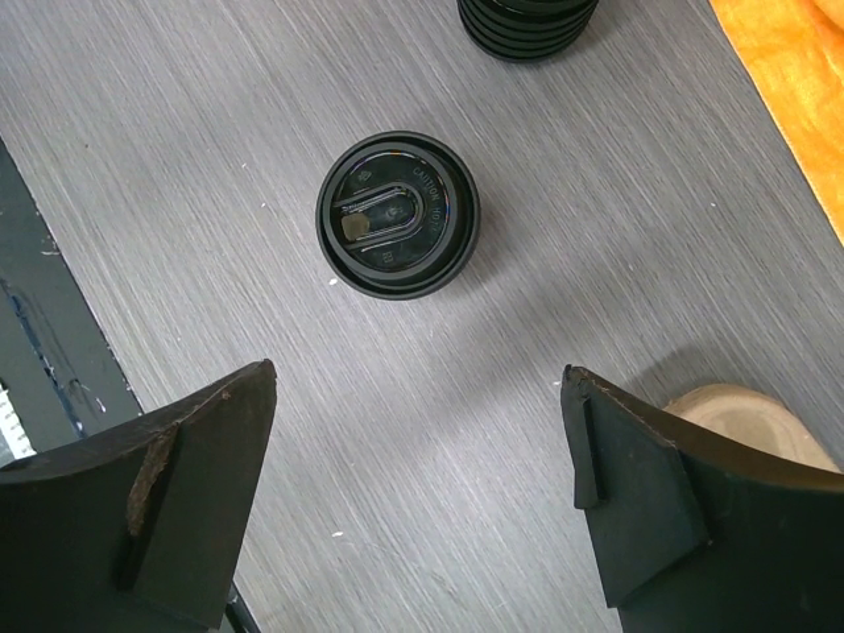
### Which one's closer to the fingers, the orange cloth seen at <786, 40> or the black lid seen at <397, 205>?
the black lid

